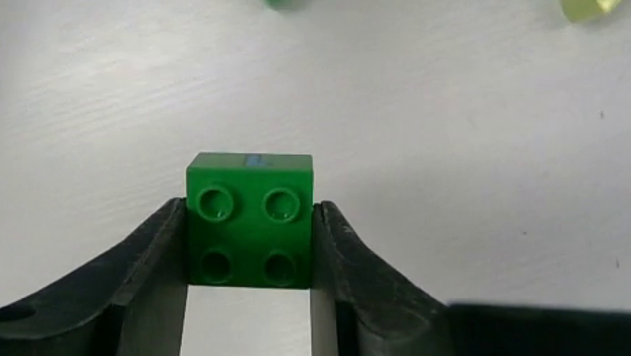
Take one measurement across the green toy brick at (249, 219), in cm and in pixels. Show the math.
Real size ≈ 3.4 cm
Endpoints: (249, 155), (249, 286)
Size in pixels = 286 - 155 = 131 px
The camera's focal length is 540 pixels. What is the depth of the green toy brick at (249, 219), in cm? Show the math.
Distance from the camera = focal length · real size / size in pixels = 540 · 3.4 / 131 = 14.0 cm
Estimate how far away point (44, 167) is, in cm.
27.9
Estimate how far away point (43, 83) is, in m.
0.275
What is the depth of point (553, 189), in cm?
24.5
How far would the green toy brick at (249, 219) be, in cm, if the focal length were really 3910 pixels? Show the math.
Distance from the camera = focal length · real size / size in pixels = 3910 · 3.4 / 131 = 101.5 cm
